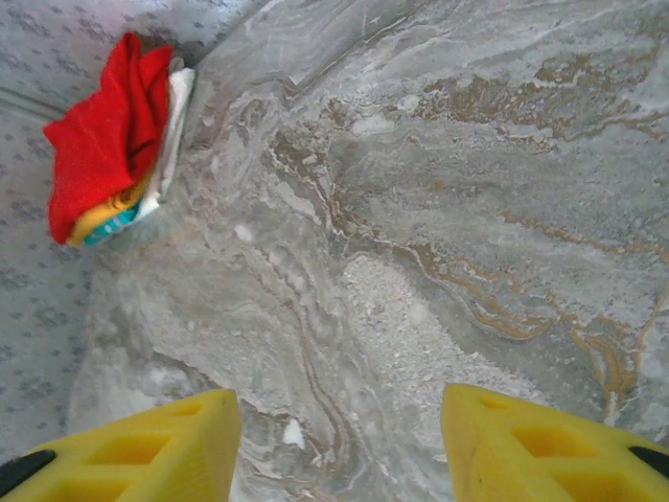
> How far from the camera would you say the surface at (566,389) is, in centimetres? Just the number.
17.2
> If you stretched a string from the surface at (364,357) straight to the surface at (275,381), how long would it be, in centimetres? Just the number.
8.8
> How far away from the viewer does the surface at (354,318) sit, in centimetres? Just the number.
26.1
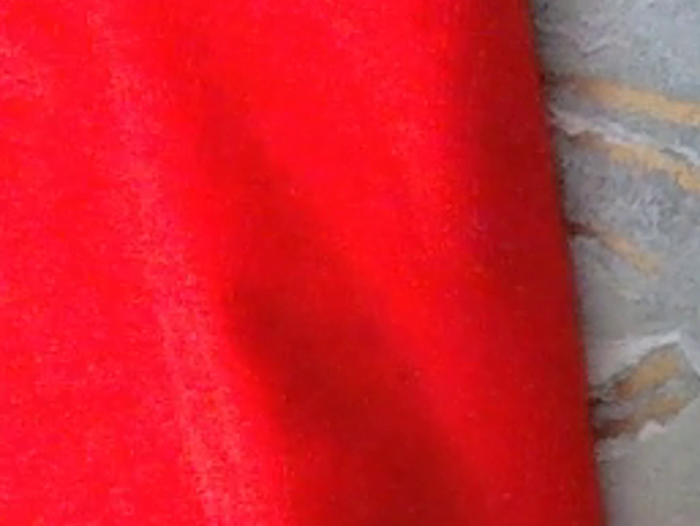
> How far from the camera would you say the surface at (72,442) is, in centimetres? Just the number.
13.7
> If you stretched a string from the surface at (72,442) straight to the surface at (58,268), how long would it be, in centimetres? Just the number.
2.3
> How far away from the viewer does the surface at (126,412) sit, in centimetres? Just the number.
13.0
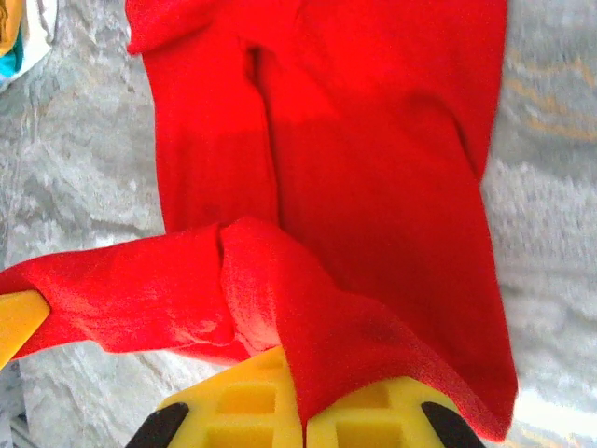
> How far from the camera would you say the surface at (269,128) is, in centimetres? Just the number.
22.3
> If you stretched a string from the surface at (259,382) straight to the surface at (572,358), how long would it be, in centimetres? Just the number.
15.1
> How far away from the viewer does the surface at (572,358) sit, in centimetres? Just the number.
15.4
